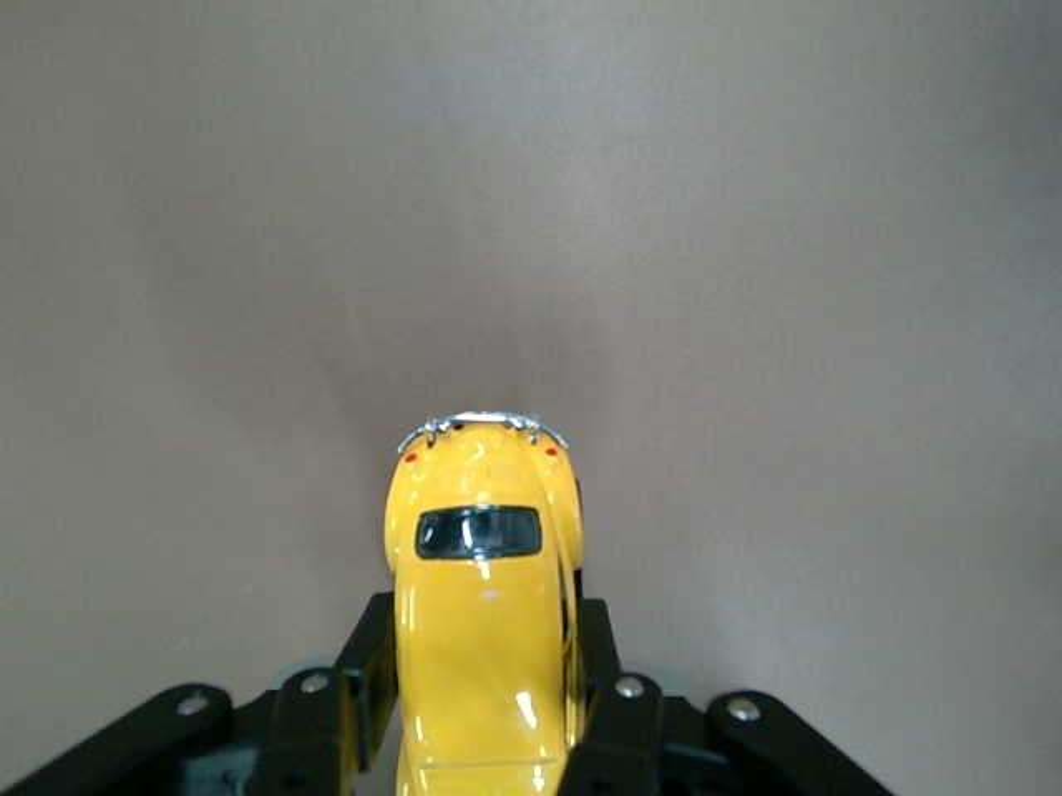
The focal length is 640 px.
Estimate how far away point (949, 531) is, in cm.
20.8
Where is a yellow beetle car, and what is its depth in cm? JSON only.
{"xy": [485, 513], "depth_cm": 14.2}
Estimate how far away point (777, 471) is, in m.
0.210
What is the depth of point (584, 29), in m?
0.202
